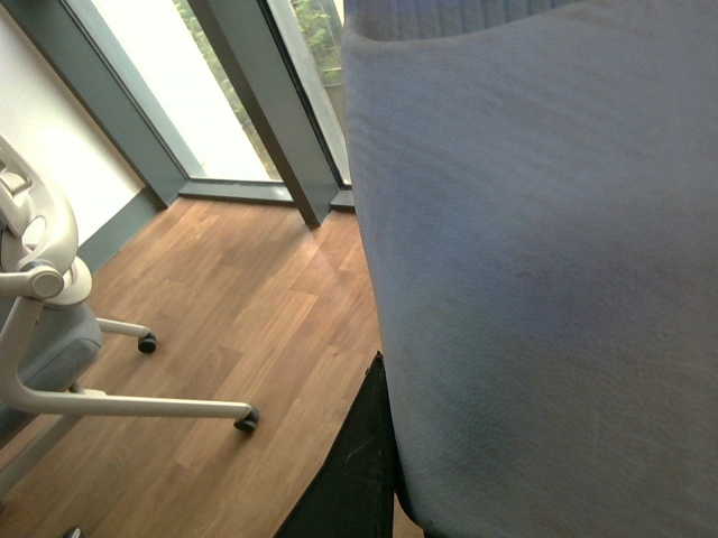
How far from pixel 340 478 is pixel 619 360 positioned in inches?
1.65

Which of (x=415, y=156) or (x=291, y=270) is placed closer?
(x=415, y=156)

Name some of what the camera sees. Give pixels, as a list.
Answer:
- pale blue slide (539, 270)

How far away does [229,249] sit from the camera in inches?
54.90

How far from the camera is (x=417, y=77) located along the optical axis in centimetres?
7.1

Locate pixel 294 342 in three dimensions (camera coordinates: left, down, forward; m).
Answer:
(0.146, 0.152, 1.021)

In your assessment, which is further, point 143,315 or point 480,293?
point 143,315

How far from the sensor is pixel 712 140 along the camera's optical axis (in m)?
0.056

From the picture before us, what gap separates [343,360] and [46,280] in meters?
0.557

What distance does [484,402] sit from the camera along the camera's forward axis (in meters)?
0.067

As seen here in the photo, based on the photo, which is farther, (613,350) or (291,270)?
(291,270)

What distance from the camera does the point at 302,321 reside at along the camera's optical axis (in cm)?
105.9

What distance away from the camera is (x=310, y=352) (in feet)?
3.232

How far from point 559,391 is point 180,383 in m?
1.099

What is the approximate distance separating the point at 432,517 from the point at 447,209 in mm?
47

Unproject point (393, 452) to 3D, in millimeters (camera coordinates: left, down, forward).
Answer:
(-5, 25, 63)

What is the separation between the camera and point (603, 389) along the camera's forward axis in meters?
0.064

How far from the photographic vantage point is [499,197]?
0.207 feet
